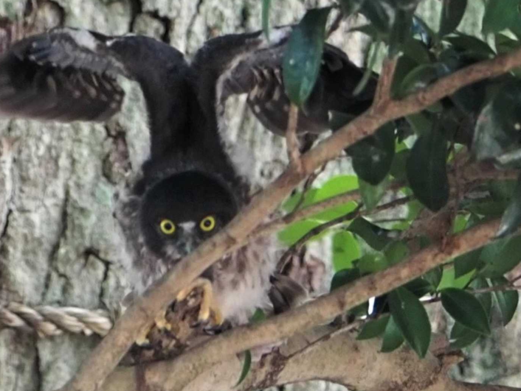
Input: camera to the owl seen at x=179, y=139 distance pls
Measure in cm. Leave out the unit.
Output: 112.4
